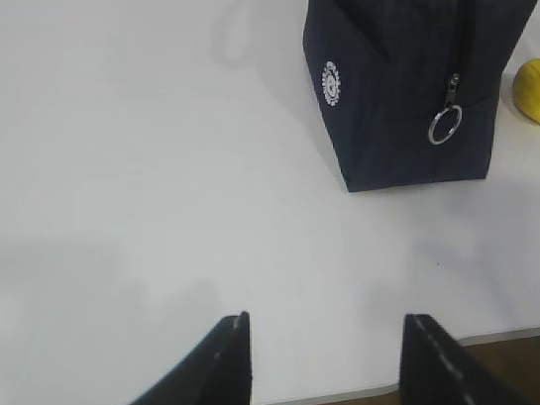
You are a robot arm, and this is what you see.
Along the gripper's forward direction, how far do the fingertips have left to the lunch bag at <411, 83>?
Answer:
0.223m
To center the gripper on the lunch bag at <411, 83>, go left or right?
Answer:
right
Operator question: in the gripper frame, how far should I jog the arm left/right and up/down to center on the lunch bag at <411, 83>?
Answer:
0.057m to the right, 0.043m up
